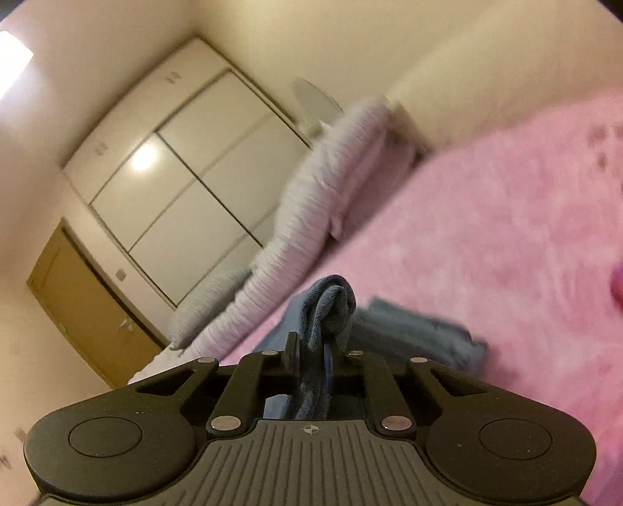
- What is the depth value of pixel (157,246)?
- 2.18 meters
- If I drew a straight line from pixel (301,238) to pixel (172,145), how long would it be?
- 1.91 meters
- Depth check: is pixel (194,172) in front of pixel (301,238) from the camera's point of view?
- no
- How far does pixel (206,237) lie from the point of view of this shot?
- 2.25 meters
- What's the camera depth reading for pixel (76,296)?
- 1.99 meters
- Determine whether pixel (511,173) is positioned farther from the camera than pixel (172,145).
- no
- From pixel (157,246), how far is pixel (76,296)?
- 0.96 meters
